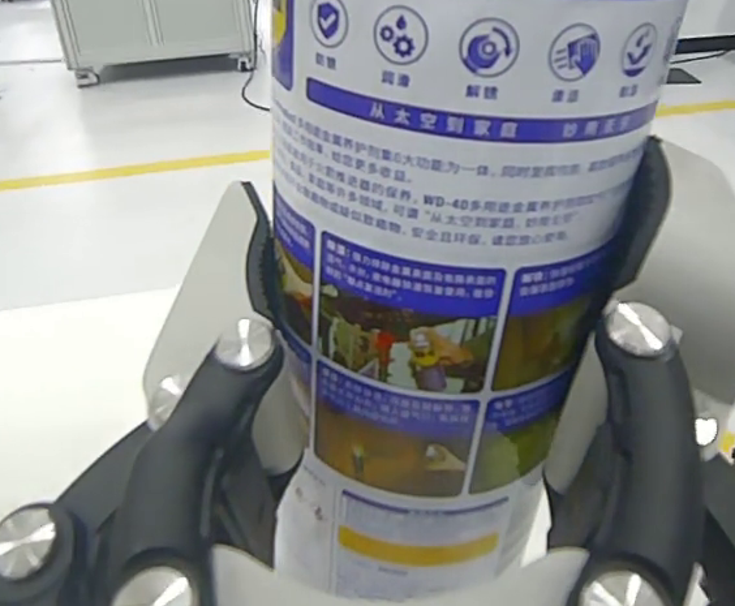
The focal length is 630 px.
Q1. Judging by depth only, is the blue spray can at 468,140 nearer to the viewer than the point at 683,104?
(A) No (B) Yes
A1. (B) Yes

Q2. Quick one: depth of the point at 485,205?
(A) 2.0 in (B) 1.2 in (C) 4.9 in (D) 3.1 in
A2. (D) 3.1 in

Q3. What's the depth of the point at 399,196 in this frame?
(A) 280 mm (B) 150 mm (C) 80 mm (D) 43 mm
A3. (C) 80 mm

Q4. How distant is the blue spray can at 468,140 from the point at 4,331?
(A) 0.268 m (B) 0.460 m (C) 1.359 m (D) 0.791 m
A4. (B) 0.460 m

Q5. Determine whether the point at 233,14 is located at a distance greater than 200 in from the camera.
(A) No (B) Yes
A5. (A) No

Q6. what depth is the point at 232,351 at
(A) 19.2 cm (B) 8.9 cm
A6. (B) 8.9 cm

